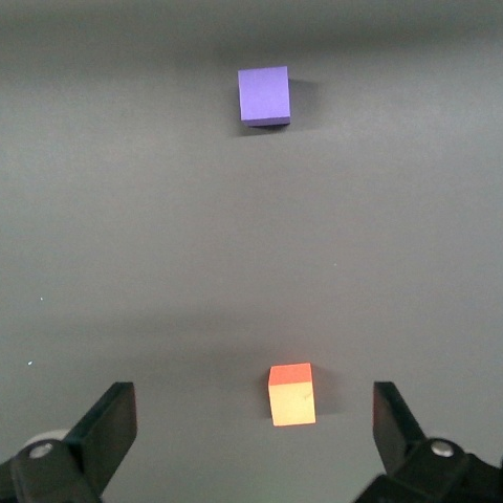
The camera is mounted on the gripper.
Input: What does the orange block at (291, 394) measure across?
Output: Approximately 65 millimeters
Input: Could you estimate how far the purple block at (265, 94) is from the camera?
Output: Approximately 505 millimeters
